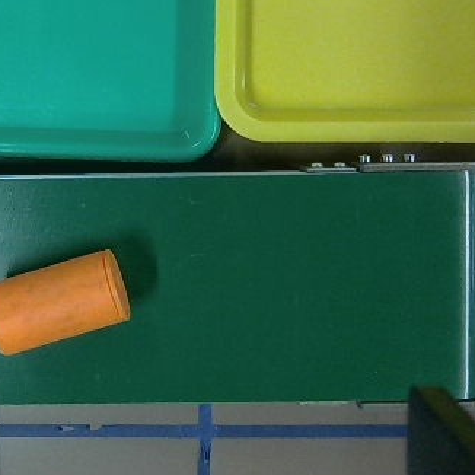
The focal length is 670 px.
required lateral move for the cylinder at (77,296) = Left.
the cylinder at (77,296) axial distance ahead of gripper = 25.8 centimeters.
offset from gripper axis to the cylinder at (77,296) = 5.6 centimeters left, 5.0 centimeters down.
